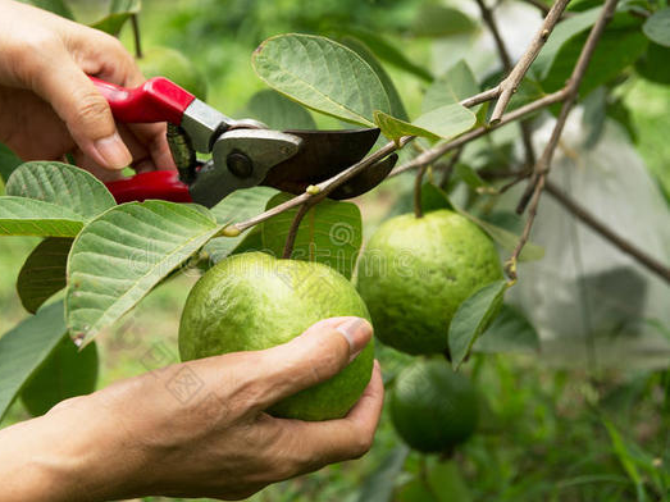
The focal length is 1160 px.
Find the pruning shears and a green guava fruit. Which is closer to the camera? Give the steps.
Pruning shears: pixel (233, 149), depth ≈ 57.0 cm
Green guava fruit: pixel (274, 319), depth ≈ 51.3 cm
Comparison: 51.3 < 57.0
Answer: green guava fruit
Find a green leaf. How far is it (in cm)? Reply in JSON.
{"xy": [0, 222], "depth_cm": 47.6}
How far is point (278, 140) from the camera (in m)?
0.550
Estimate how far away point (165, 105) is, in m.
0.591
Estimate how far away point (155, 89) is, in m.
0.591
